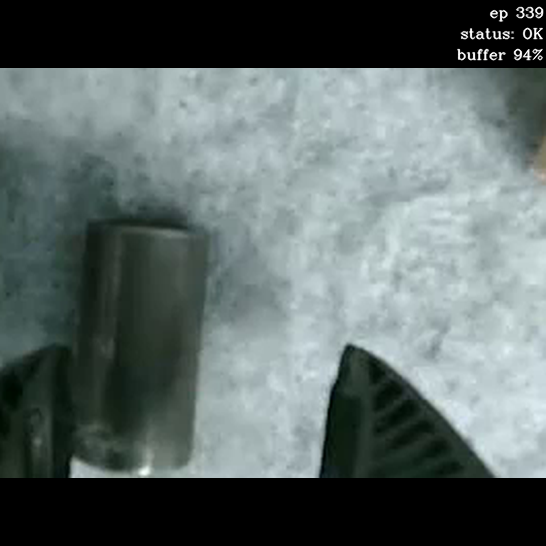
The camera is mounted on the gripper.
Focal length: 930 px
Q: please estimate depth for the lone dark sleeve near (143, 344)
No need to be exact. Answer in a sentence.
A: Relative to the camera, the lone dark sleeve near (143, 344) sits at a depth of 5 inches.
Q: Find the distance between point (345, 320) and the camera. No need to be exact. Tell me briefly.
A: From the lens, point (345, 320) is about 6 inches away.
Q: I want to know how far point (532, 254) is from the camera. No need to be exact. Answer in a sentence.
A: Seen from the camera, point (532, 254) lies at a depth of 6 inches.
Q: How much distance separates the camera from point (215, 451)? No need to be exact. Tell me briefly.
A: The camera sees point (215, 451) at a depth of 6 inches.
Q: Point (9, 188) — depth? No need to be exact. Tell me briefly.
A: The camera is separated from point (9, 188) by 5 inches.
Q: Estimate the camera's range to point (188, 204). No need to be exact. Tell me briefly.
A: Measured from the camera, point (188, 204) is 5 inches away.
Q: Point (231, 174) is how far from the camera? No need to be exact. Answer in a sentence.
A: From the look of it, point (231, 174) is 5 inches from the camera.
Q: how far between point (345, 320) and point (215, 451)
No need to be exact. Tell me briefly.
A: Point (345, 320) and point (215, 451) sit about 1 inch from each other.
